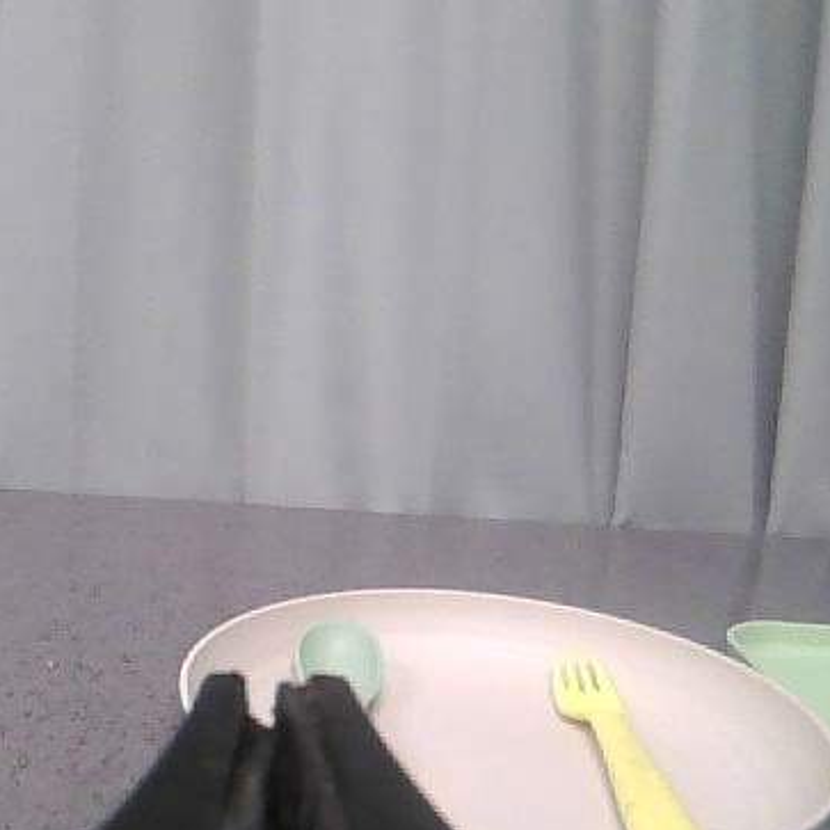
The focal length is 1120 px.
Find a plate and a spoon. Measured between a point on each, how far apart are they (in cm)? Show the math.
Plate: pixel (467, 719), depth ≈ 43.8 cm
Spoon: pixel (341, 650), depth ≈ 45.7 cm
Gap across the image ≈ 5.4 cm
Depth gap = 45.7 - 43.8 = 1.9 cm
Total distance = √(gap across the image² + depth gap²) = √(5.4² + 1.9²) = 5.7 cm
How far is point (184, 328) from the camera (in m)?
0.767
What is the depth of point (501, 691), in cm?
46.4
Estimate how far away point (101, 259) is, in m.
0.756
